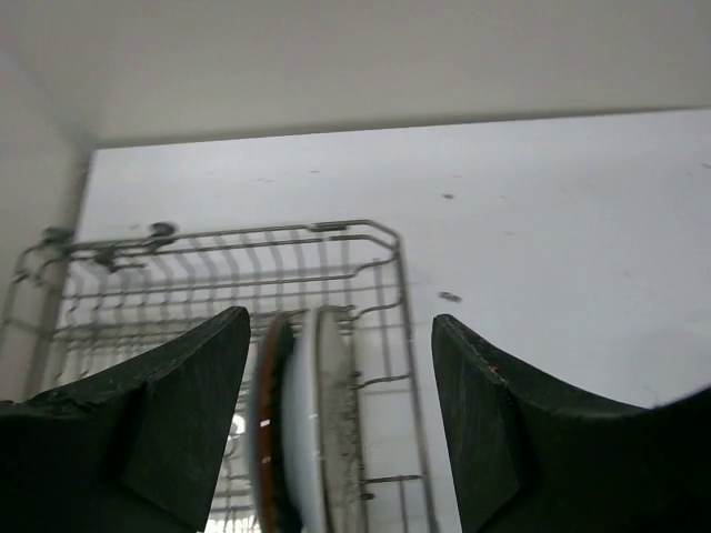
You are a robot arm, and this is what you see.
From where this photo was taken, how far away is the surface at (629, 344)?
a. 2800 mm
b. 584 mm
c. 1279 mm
b. 584 mm
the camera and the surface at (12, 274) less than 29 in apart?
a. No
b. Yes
b. Yes
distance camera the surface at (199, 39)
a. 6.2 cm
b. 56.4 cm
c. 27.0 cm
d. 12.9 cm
b. 56.4 cm
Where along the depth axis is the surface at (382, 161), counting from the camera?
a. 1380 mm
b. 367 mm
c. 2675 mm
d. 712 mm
d. 712 mm
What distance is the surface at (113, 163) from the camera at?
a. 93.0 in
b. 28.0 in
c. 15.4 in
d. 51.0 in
b. 28.0 in
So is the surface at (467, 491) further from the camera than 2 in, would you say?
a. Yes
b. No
a. Yes
